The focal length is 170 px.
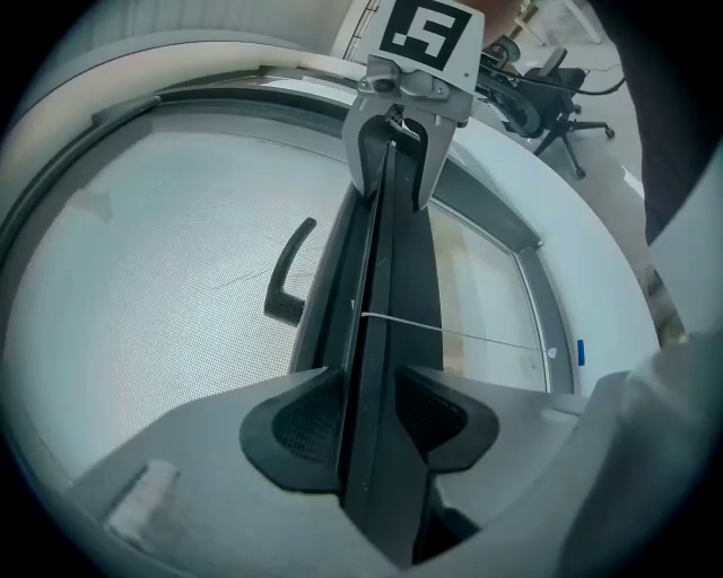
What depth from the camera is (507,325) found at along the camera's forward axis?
367mm

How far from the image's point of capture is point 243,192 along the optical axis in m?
0.217

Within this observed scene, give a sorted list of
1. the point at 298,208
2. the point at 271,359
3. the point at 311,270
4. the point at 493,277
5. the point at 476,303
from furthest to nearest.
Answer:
the point at 493,277, the point at 476,303, the point at 298,208, the point at 311,270, the point at 271,359

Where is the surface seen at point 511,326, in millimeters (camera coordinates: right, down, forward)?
(401, 123, 372)

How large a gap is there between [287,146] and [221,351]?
1.421 feet

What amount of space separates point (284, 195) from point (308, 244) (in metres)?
0.108

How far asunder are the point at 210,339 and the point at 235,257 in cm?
9.6

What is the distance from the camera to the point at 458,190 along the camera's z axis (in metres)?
0.404

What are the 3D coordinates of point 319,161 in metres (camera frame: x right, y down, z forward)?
(-0.099, -0.263, 0.321)

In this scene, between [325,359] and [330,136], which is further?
[330,136]

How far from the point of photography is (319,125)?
0.287 metres

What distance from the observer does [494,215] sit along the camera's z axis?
0.444 m

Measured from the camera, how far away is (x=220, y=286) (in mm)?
154

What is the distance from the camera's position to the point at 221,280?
0.157m

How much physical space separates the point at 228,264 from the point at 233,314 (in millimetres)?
61

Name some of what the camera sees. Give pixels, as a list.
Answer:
- bar [379, 282]
- thin pull cord [452, 330]

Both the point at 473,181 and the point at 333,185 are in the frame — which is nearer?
the point at 333,185

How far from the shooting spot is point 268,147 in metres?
0.292
